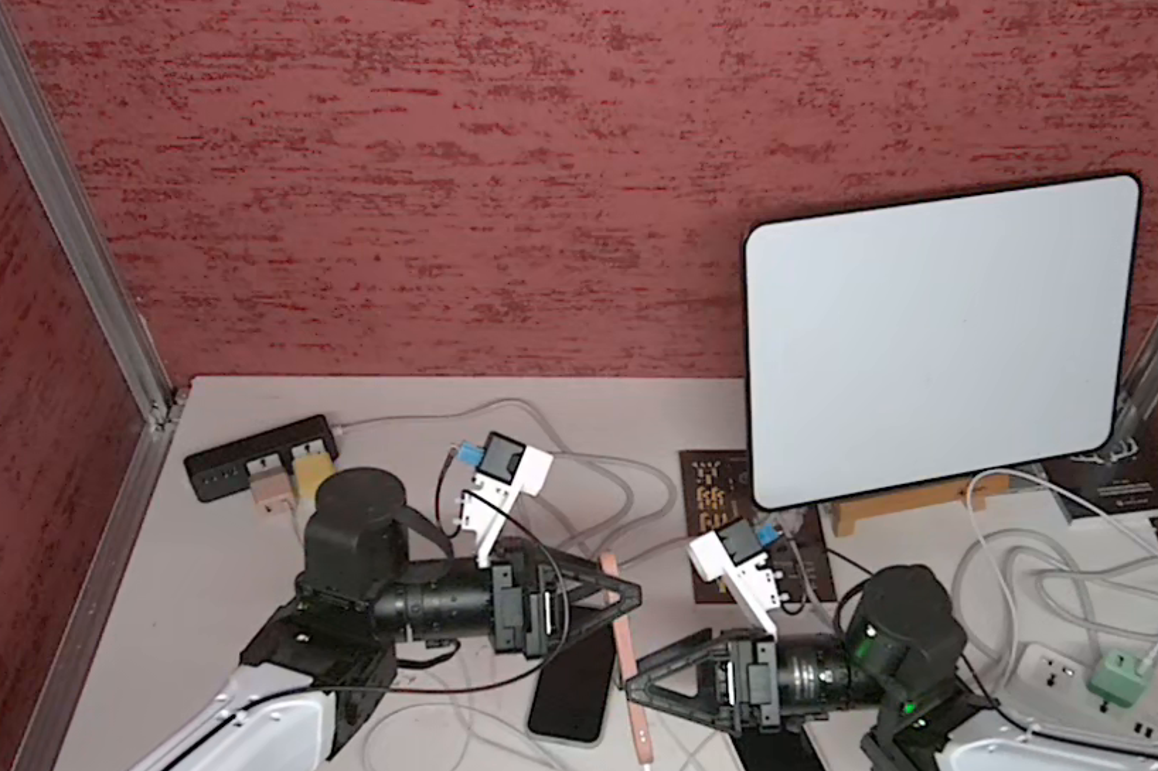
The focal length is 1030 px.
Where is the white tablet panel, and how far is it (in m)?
(943, 338), 1.059 m
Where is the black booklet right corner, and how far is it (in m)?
(1130, 480), 1.142 m
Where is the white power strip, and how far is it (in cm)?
(1041, 679), 96.6 cm
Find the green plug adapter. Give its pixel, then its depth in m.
(1119, 678), 0.922 m
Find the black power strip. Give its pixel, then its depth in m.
(221, 471), 1.115 m
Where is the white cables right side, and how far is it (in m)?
(1032, 541), 1.112 m
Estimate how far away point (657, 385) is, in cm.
125.1
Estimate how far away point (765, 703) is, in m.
0.685
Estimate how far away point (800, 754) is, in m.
0.937
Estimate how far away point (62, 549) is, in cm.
107.5
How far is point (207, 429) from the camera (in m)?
1.202
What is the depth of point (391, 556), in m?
0.660
